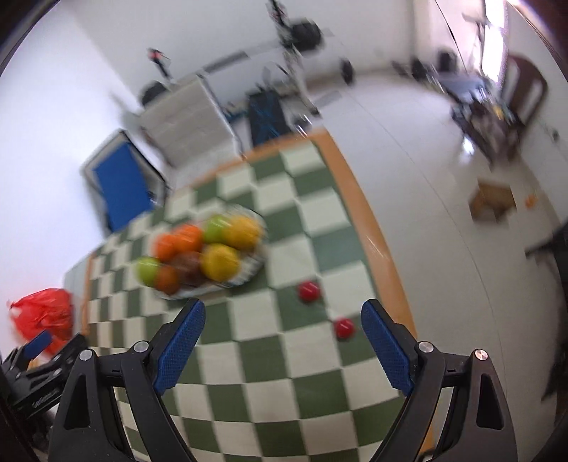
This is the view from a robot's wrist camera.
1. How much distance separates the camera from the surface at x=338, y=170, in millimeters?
From the lens, the surface at x=338, y=170 is about 431 mm away.
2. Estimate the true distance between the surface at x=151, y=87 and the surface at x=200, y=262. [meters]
The straight-line distance between the surface at x=151, y=87 and the surface at x=200, y=262 is 1.72 m.
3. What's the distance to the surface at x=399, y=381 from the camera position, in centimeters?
In this image, the depth of the surface at x=399, y=381 is roughly 6 cm.
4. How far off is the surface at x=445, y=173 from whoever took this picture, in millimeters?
From where the picture was taken, the surface at x=445, y=173 is about 1107 mm away.
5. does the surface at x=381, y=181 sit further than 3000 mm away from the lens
No
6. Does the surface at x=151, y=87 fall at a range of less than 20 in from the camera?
No
